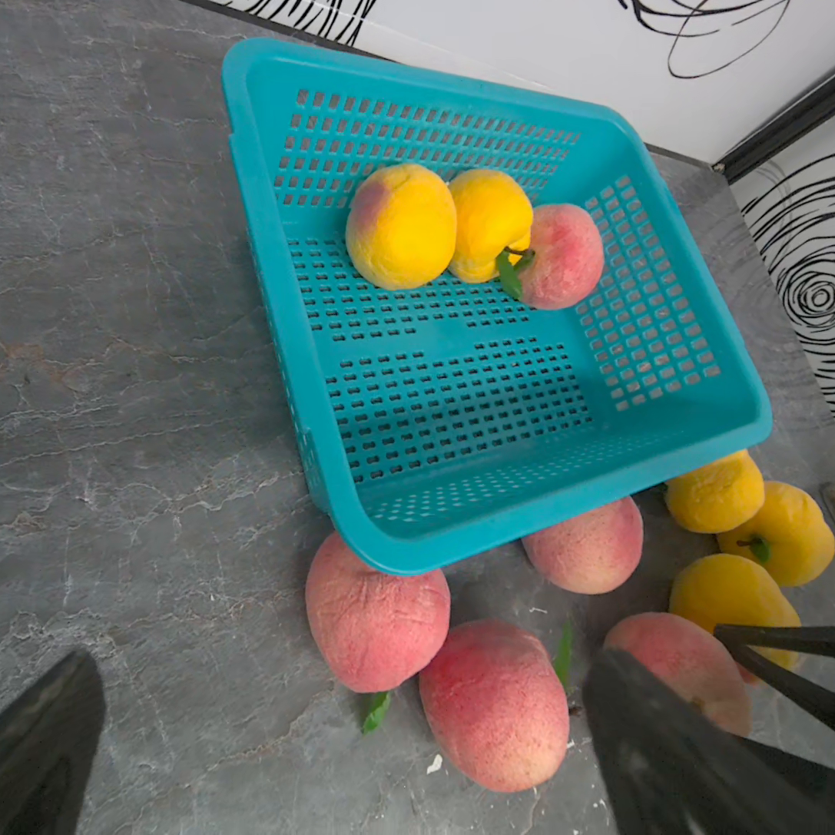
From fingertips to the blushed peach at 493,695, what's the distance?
Approximately 194 mm.
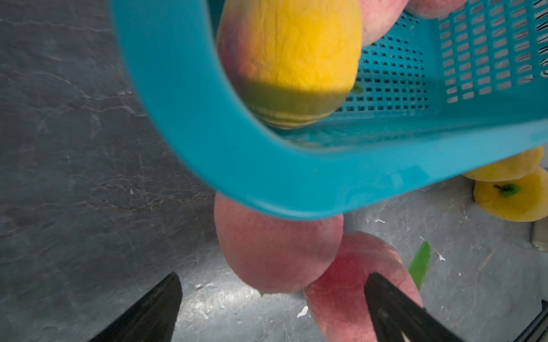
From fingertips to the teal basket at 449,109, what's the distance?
Approximately 290 mm.
